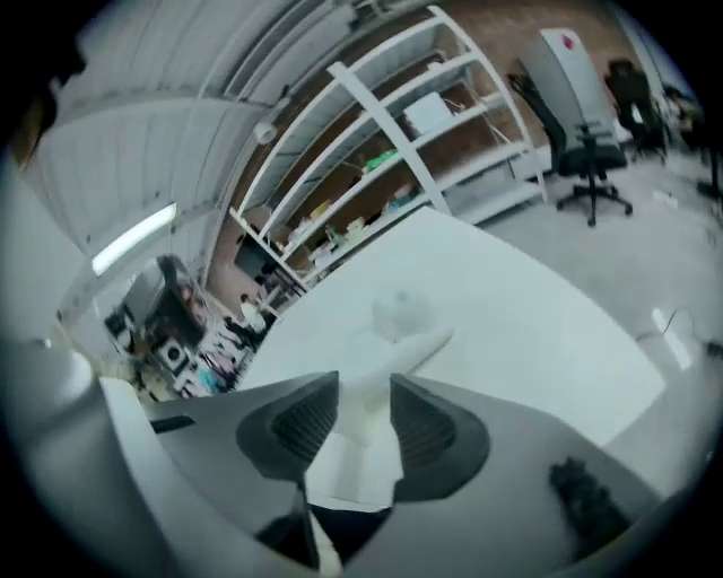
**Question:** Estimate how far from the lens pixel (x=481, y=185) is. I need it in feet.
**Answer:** 5 feet

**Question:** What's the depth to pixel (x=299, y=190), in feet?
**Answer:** 5 feet

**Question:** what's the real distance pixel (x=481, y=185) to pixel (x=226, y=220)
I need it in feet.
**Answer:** 12 feet

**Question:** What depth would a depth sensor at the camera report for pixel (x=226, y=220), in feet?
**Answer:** 7 feet

